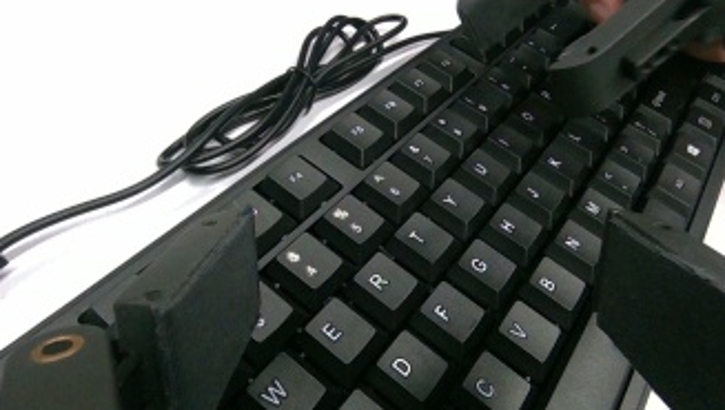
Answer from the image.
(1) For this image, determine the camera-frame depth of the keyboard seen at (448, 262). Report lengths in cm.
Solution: 13.9 cm from the camera.
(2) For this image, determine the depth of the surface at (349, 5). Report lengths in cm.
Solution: 25.3 cm from the camera.
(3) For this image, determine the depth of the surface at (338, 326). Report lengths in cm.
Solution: 12.0 cm from the camera.
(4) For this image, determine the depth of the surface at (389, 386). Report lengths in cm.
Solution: 11.4 cm from the camera.
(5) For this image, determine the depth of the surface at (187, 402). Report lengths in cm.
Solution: 7.1 cm from the camera.
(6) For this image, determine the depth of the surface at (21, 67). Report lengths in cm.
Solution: 19.3 cm from the camera.
